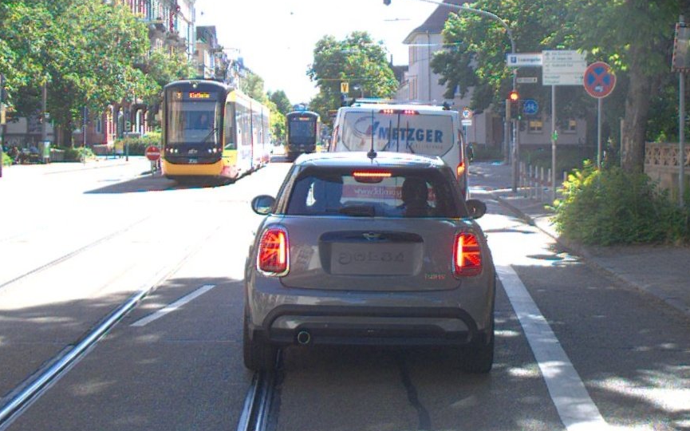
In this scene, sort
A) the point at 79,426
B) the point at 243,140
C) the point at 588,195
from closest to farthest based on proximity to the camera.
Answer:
the point at 79,426 → the point at 588,195 → the point at 243,140

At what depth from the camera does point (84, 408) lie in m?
7.63

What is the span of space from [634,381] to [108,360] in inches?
143

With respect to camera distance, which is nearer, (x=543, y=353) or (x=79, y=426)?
(x=79, y=426)

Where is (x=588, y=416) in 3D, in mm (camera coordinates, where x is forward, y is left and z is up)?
(7453, -1404, -1103)

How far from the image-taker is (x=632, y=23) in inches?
793

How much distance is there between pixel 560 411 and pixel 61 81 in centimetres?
7475

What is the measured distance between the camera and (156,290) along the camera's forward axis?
13.5 metres

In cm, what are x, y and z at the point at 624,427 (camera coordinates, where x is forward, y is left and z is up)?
(720, -156, -113)

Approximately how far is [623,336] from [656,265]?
6616 millimetres

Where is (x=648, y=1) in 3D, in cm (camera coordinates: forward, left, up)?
(2021, -484, 324)

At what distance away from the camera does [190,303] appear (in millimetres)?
12324

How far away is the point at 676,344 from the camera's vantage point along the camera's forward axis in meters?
10.5

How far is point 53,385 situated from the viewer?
8.54m

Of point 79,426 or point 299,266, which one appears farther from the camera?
point 299,266

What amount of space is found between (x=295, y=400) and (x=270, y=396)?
0.30 metres

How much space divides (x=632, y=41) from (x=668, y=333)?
35.1 ft

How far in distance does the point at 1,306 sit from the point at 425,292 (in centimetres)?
556

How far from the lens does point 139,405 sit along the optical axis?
7.60 meters

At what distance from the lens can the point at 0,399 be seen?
787 cm

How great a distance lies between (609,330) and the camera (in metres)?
11.2

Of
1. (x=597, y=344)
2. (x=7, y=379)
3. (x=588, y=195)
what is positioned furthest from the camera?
(x=588, y=195)

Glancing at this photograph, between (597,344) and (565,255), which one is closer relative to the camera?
(597,344)
